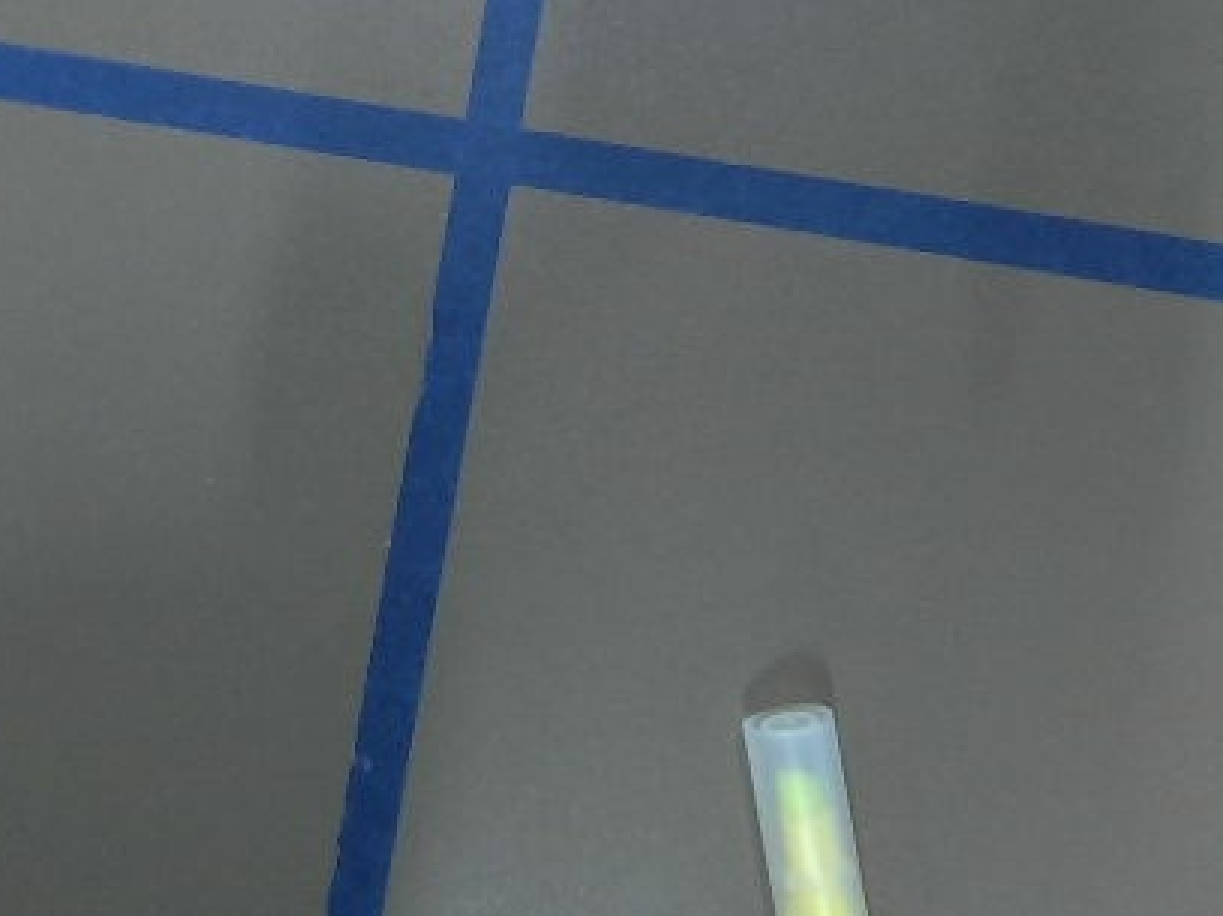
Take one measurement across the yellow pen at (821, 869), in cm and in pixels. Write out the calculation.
True size ≈ 1.5 cm
Endpoints: (772, 878), (857, 863)
Size in pixels = √((857 − 772)² + (878 − 863)²) = 86 px
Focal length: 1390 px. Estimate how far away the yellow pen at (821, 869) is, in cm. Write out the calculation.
Distance from the camera = focal length × true size / size in pixels = 1390 × 1.5 / 86 = 24.2 cm
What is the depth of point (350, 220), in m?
0.25
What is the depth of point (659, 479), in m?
0.25
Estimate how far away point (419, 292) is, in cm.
24.7
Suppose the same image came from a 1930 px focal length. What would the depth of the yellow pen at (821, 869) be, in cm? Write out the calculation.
Distance from the camera = focal length × true size / size in pixels = 1930 × 1.5 / 86 = 33.7 cm
